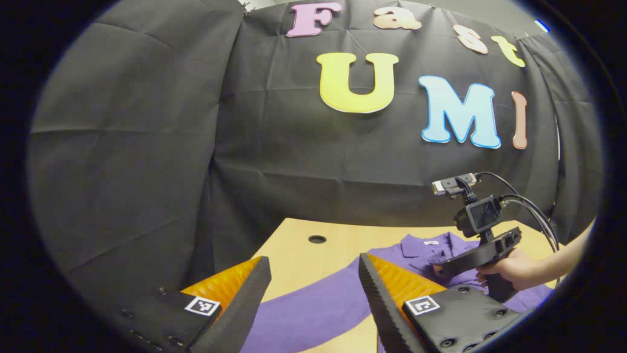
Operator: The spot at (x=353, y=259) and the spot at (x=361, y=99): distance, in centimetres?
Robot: about 67.6 centimetres
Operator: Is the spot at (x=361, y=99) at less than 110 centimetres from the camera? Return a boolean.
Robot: true
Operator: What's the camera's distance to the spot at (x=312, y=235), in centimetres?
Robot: about 61.0 centimetres
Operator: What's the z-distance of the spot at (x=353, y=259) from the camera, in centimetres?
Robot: about 47.7 centimetres
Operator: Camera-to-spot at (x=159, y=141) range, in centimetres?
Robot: about 55.7 centimetres
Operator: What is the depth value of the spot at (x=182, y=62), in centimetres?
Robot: about 55.3 centimetres
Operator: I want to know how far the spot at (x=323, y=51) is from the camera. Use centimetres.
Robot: about 75.4 centimetres
